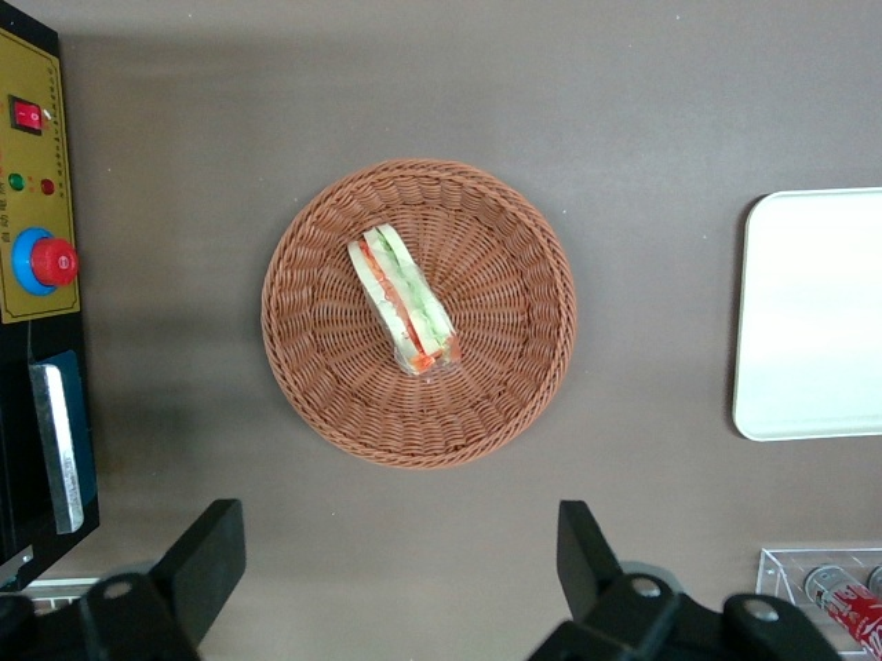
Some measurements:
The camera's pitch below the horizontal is 79°.
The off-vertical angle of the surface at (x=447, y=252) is 85°.
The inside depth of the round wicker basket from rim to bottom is 4.2 cm.
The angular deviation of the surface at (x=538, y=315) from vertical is 32°.
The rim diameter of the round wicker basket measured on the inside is 27.5 cm.
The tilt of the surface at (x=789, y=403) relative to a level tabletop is 0°.
